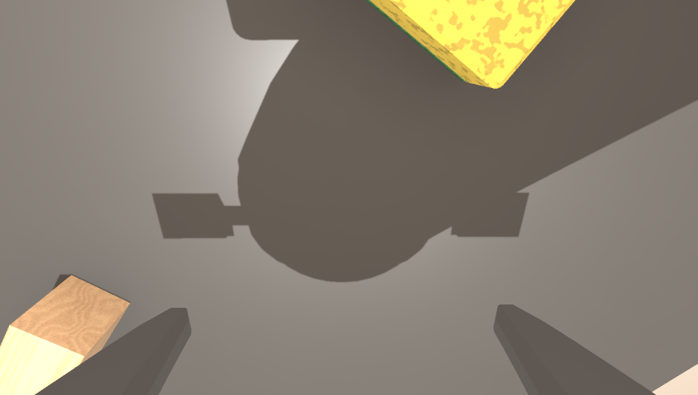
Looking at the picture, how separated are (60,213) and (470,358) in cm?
23.7

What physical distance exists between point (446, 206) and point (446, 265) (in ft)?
0.114

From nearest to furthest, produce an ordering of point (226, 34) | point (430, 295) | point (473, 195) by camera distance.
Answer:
point (226, 34)
point (473, 195)
point (430, 295)

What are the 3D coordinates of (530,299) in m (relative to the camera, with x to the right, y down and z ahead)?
(0.102, 0.058, 0.181)

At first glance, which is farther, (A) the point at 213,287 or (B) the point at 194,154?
(A) the point at 213,287

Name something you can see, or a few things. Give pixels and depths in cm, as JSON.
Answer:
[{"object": "block", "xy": [57, 336], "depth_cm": 14.4}]

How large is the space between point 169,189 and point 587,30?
19.0cm

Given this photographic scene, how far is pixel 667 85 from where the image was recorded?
0.442 ft

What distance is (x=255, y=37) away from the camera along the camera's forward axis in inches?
4.93

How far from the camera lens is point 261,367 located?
0.199 metres

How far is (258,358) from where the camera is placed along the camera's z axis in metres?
0.196

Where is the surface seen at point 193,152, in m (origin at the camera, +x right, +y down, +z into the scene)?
(-0.069, -0.020, 0.143)

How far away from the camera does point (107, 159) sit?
0.144m

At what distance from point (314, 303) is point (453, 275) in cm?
7.8

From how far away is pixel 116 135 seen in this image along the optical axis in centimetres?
14.0

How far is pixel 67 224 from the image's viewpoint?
157 mm

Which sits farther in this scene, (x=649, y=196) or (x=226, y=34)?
(x=649, y=196)

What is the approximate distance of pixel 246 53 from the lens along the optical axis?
0.127 meters
